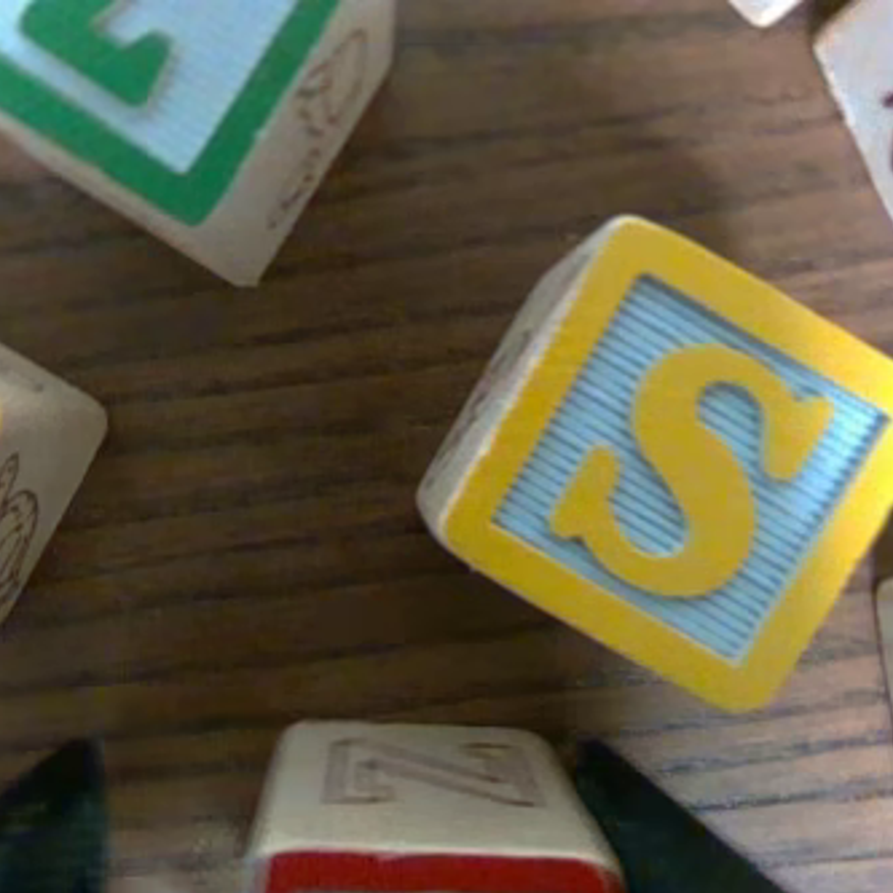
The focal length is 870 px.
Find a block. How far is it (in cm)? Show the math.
Pixel: (685, 446)
Edges: (577, 629), (777, 293)
Size in the image = sqrt((777 - 577)^2 + (629 - 293)^2) = 391 px
Real size ≈ 3.0 cm
Distance from the camera = focal length * real size / size in the image = 870 * 3.0 / 391 = 6.7 cm
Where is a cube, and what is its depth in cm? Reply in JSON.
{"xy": [186, 105], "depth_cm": 6.7}
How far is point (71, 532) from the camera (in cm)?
10.0
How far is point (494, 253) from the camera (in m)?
0.10
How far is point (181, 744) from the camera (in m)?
0.10
